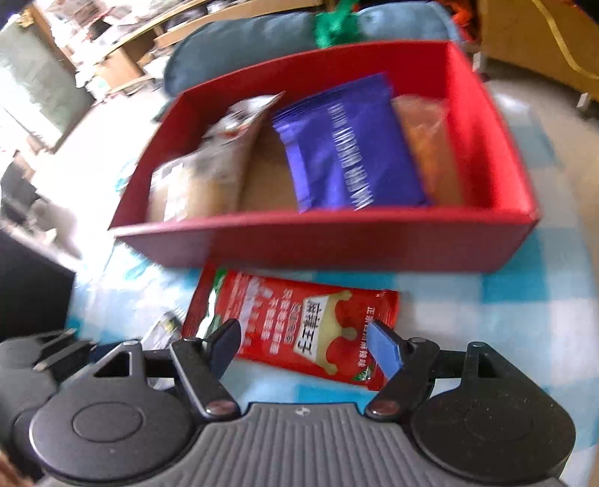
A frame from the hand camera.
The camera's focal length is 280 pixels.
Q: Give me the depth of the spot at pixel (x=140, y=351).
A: The camera sees the spot at pixel (x=140, y=351) at a depth of 7.7 centimetres.
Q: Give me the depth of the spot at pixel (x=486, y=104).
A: The camera sees the spot at pixel (x=486, y=104) at a depth of 12.2 centimetres.
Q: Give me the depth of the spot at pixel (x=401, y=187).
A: The camera sees the spot at pixel (x=401, y=187) at a depth of 13.6 centimetres.
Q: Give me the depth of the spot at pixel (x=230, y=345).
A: The camera sees the spot at pixel (x=230, y=345) at a depth of 11.5 centimetres.
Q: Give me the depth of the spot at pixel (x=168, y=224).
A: The camera sees the spot at pixel (x=168, y=224) at a depth of 15.2 centimetres.
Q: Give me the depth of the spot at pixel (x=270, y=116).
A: The camera sees the spot at pixel (x=270, y=116) at a depth of 25.9 centimetres.
